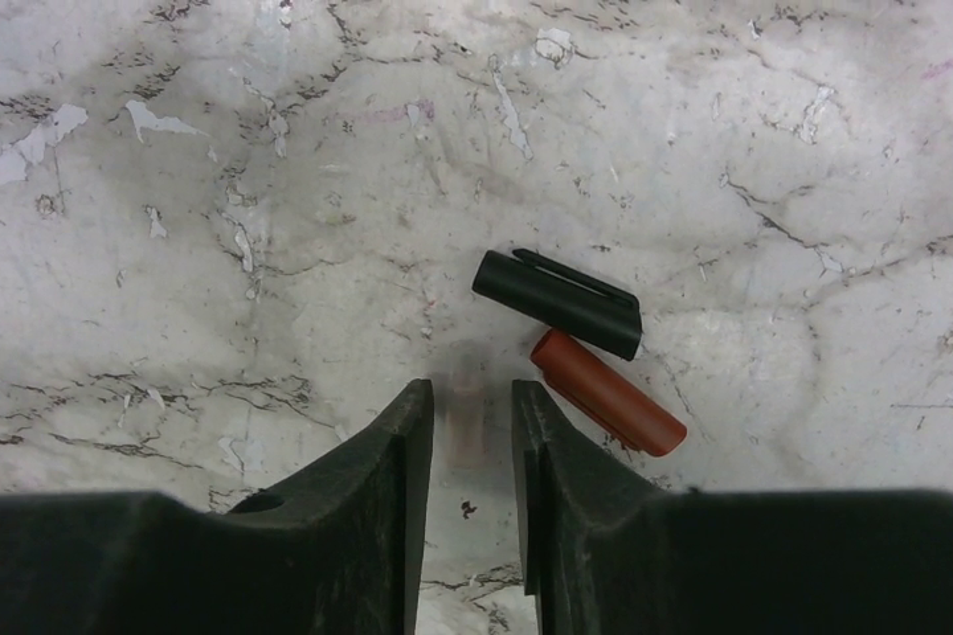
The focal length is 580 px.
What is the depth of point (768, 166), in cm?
12.9
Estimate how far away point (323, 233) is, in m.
0.14
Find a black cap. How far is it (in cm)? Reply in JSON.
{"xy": [580, 304], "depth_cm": 13.5}
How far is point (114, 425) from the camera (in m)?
0.17
